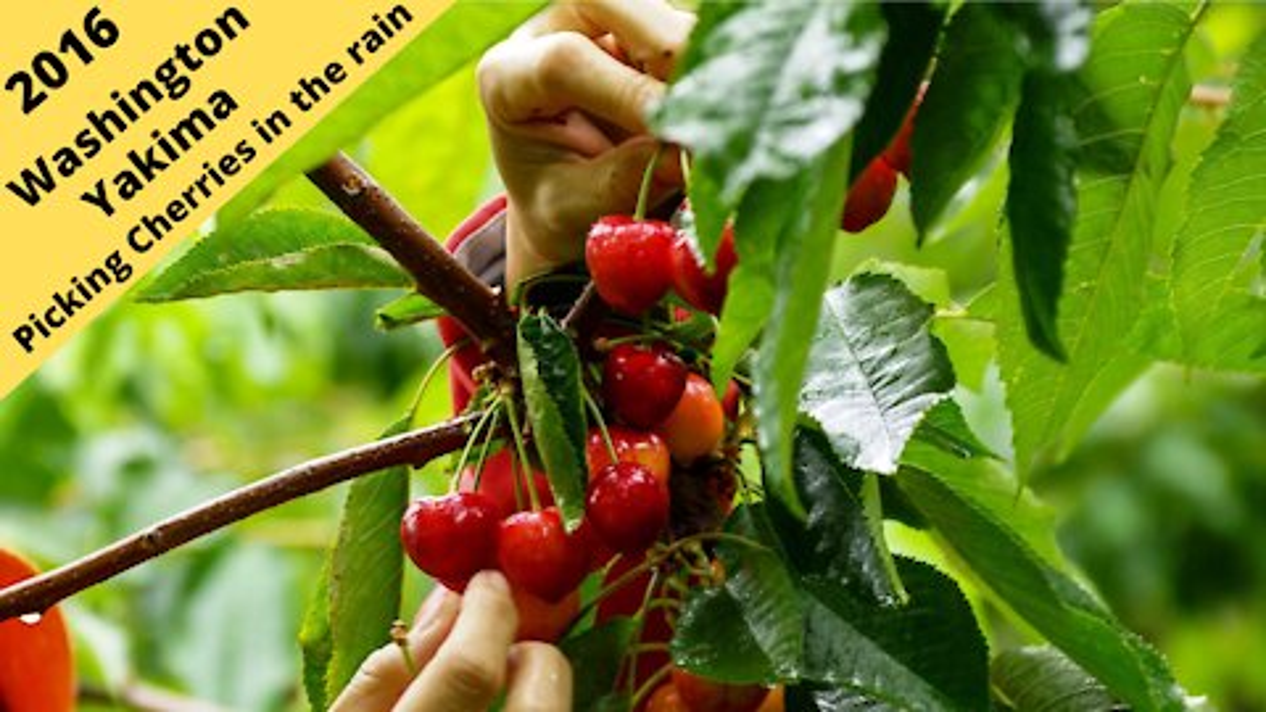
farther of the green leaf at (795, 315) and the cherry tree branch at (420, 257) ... the cherry tree branch
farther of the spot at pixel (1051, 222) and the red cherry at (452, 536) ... the red cherry at (452, 536)
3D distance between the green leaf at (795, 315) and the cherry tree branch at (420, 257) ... 23 cm
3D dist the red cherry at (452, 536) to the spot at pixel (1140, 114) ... 21 cm
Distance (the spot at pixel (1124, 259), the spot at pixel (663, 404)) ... 14 cm
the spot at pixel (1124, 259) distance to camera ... 78 cm
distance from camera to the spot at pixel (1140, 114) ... 77 cm
